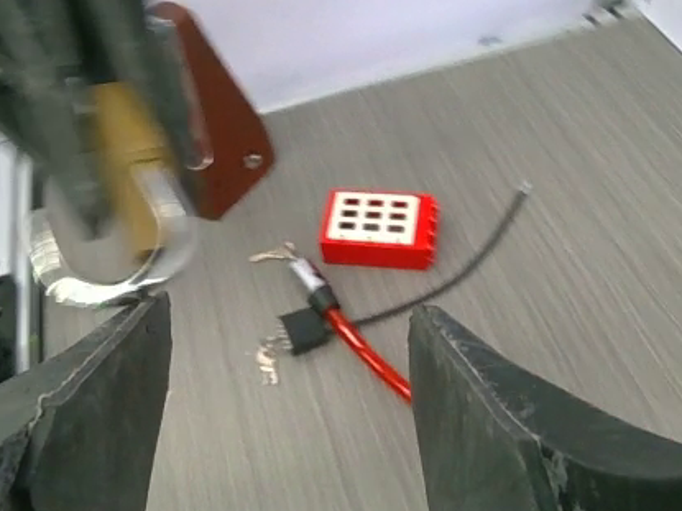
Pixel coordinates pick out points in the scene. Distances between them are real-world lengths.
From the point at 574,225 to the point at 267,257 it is 11.1 in.
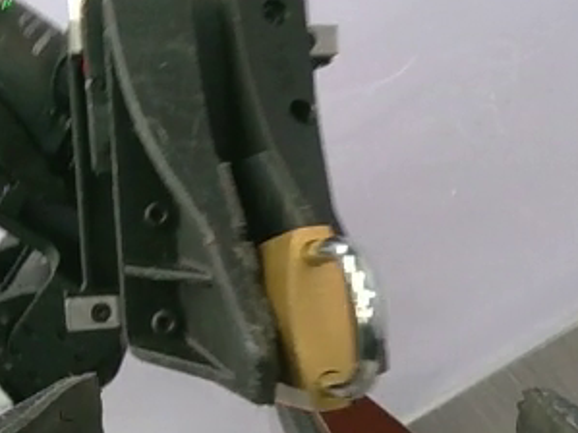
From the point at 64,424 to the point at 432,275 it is 29.5 in.
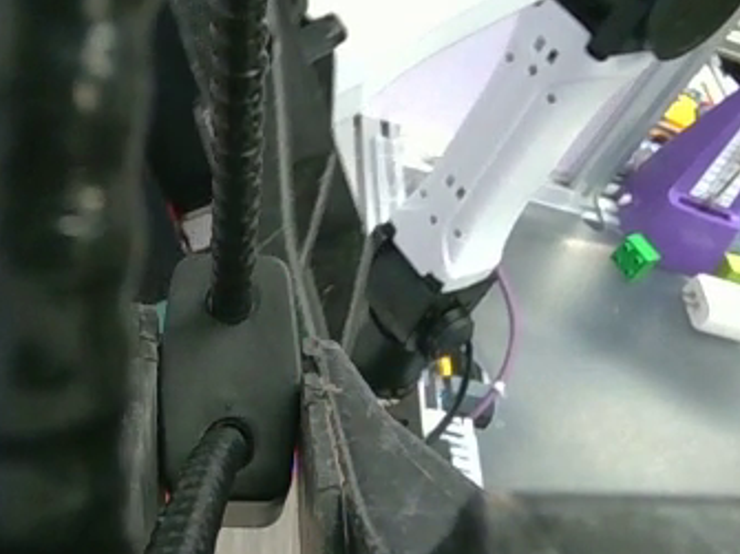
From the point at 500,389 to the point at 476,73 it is 12.6 in.
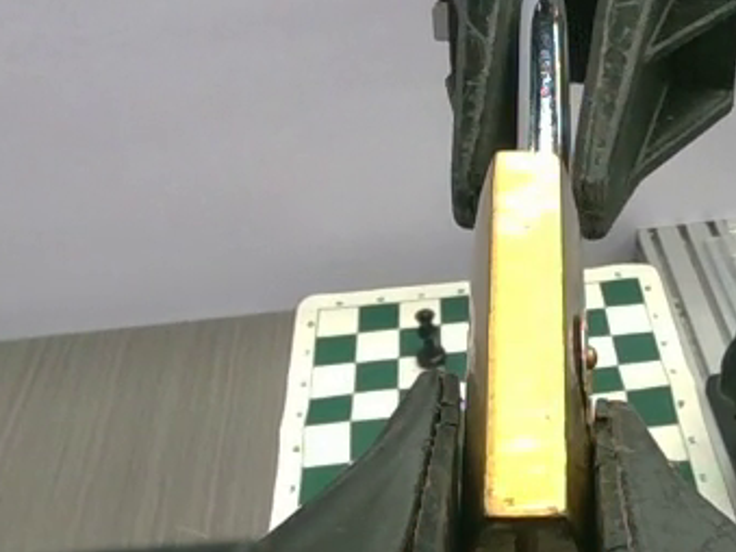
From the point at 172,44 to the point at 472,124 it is 26.5 in.
